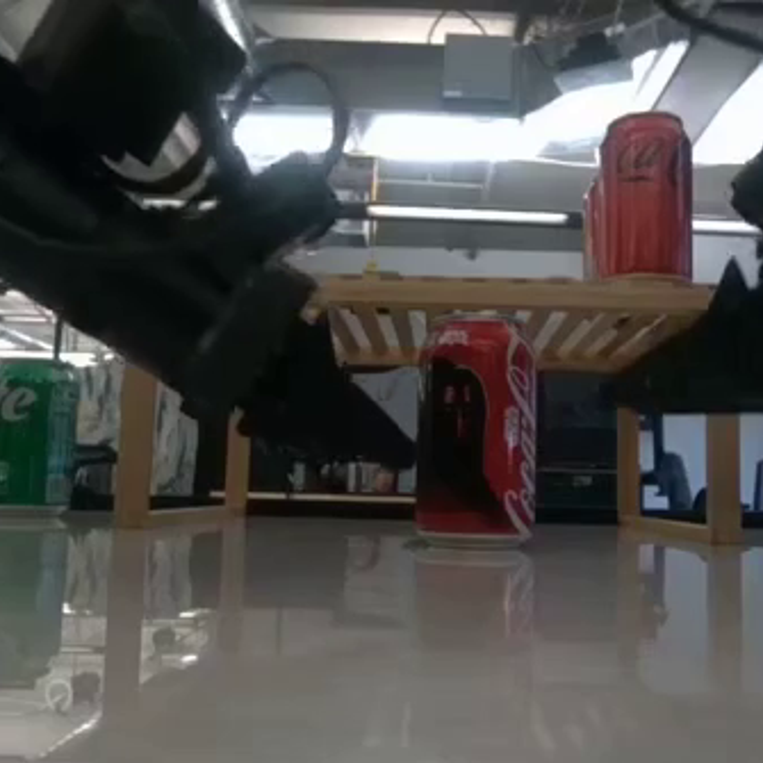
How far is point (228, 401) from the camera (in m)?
0.234
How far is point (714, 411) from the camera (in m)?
0.391
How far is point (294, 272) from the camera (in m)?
0.239
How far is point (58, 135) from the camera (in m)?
0.324
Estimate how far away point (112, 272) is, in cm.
28.3
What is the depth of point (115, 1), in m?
0.266
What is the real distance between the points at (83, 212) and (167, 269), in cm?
3.6
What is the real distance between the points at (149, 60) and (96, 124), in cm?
3.2
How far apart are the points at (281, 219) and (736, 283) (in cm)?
18.1
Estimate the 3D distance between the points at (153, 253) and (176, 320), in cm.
2.7
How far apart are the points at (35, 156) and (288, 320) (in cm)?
13.1
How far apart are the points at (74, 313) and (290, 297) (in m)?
0.103
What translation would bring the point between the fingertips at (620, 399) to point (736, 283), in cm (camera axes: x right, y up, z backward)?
2.2, 4.3, 8.8
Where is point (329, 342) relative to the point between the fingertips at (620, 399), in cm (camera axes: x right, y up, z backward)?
-13.4, 2.1, 7.5
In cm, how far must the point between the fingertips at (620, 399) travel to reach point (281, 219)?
18.3
